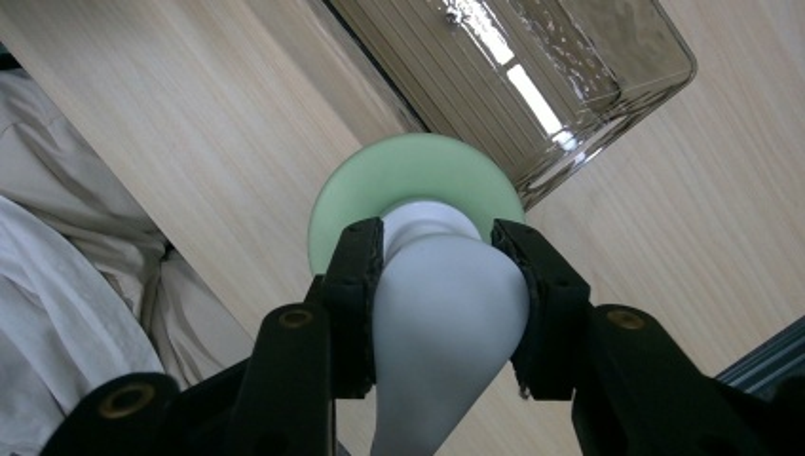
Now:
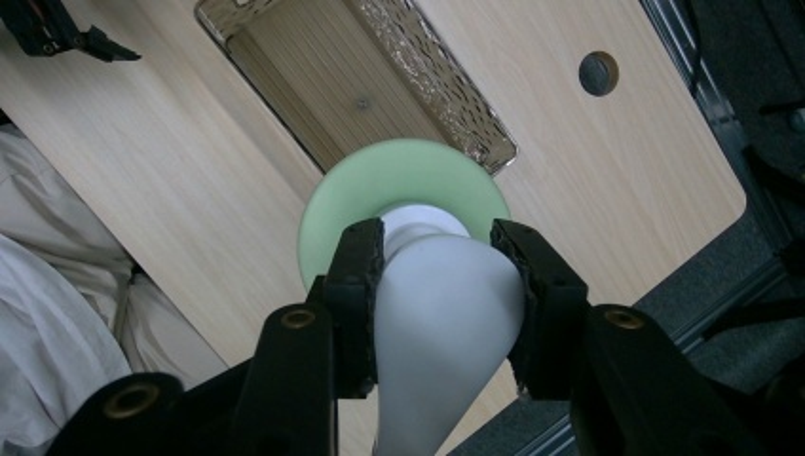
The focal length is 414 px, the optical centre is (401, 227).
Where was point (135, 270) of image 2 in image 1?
[168, 245]
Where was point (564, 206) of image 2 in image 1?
[728, 162]
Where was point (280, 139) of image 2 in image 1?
[340, 71]
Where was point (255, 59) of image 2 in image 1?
out of view
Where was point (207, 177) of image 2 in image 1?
[247, 123]
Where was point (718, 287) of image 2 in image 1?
out of view
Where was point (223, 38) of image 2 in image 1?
out of view
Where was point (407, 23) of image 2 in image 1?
out of view
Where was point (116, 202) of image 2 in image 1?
[136, 156]
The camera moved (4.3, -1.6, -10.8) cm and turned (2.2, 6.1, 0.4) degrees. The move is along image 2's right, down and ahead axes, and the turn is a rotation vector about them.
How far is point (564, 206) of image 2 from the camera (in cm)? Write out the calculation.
Match in image 1: (728, 162)
Lens distortion: small
With the camera's turn undone = (728, 162) rotated by (-2.2, -6.1, -0.4) degrees = (660, 180)
Disparity in x = 660 − 564 = 96 px
Pixels from centre = 660 − 401 = 259 px
Depth = (focal length × move right − pixels from centre × move ahead) ÷ disparity = (414 × 4.3 − 259 × (-10.8)) ÷ 96 = (1780.2 − (-2797.2)) ÷ 96 = 4577.4 ÷ 96 = 47.7 cm
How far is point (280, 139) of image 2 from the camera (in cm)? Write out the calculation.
Match in image 1: (340, 71)
Lens distortion: small
With the camera's turn undone = (340, 71) rotated by (-2.2, -6.1, -0.4) degrees = (294, 86)
Disparity in y = 86 − 139 = -53 px
Pixels from centre = 86 − 227 = -141 px
Depth = (focal length × move down − pixels from centre × move ahead) ÷ disparity = (414 × (-1.6) − (-141) × (-10.8)) ÷ (-53) = (-662.4 − 1522.8) ÷ (-53) = -2185.2 ÷ (-53) = 41.2 cm
